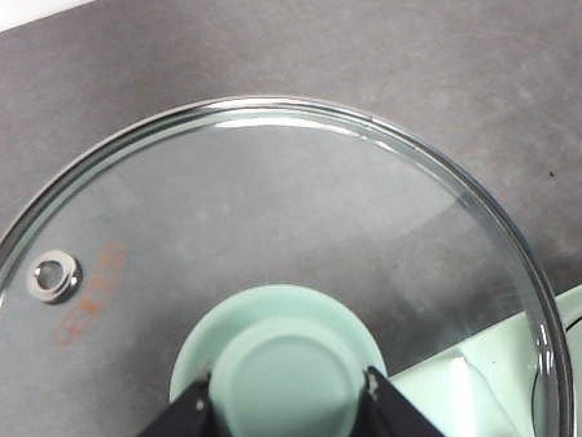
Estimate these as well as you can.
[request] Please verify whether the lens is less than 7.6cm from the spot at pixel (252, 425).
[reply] no
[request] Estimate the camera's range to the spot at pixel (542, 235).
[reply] approximately 45.0cm
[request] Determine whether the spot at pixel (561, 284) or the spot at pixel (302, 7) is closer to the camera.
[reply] the spot at pixel (561, 284)
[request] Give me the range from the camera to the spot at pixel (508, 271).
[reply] approximately 16.2cm
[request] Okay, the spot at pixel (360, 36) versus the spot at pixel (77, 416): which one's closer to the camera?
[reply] the spot at pixel (77, 416)
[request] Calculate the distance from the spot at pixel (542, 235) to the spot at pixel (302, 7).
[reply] approximately 27.3cm
